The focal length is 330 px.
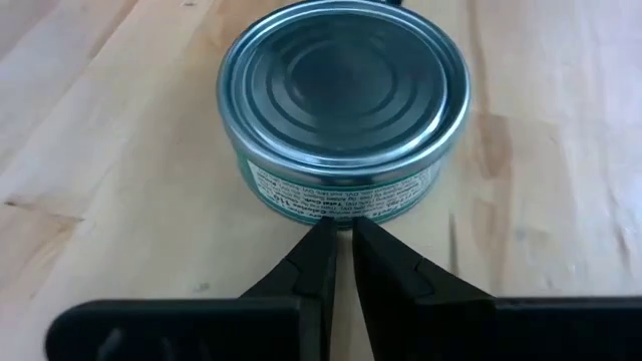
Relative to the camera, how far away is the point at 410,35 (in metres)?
0.109

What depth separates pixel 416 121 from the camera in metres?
0.095

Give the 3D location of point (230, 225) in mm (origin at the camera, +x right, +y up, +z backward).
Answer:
(-33, -17, -121)

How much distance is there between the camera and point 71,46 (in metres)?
0.184

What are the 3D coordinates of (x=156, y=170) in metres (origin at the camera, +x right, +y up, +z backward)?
(-0.069, 0.003, -0.138)

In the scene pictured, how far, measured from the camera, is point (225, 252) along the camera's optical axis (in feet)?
0.382

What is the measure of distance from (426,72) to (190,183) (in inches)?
3.89

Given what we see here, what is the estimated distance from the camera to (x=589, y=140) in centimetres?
13.7

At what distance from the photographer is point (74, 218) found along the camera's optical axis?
127 millimetres

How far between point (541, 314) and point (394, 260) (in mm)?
39

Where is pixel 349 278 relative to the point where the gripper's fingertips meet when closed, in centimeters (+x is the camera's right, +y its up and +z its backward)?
(0.0, -1.5, -0.1)

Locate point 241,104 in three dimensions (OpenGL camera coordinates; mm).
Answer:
(-24, 22, -99)

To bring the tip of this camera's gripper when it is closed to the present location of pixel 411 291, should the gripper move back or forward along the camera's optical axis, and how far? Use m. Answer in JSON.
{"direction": "back", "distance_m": 0.049}

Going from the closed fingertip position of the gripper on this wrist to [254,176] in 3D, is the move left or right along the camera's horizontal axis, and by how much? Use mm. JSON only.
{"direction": "left", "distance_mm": 32}

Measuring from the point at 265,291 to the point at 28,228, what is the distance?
0.122m

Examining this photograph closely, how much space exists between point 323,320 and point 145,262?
0.269 ft

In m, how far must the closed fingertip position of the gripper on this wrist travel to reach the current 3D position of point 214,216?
0.053

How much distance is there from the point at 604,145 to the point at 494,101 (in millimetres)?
47

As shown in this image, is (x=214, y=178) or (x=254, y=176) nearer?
(x=254, y=176)

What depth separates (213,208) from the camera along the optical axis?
127 millimetres

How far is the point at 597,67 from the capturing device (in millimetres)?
160

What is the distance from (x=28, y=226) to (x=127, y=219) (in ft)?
0.129

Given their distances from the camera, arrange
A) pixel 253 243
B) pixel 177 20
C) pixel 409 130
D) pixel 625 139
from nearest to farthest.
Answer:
pixel 409 130
pixel 253 243
pixel 625 139
pixel 177 20

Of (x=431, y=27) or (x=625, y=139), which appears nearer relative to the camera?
(x=431, y=27)

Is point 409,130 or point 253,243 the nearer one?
point 409,130

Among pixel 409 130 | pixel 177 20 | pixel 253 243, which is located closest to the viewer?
pixel 409 130

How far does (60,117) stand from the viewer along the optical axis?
15.6 centimetres
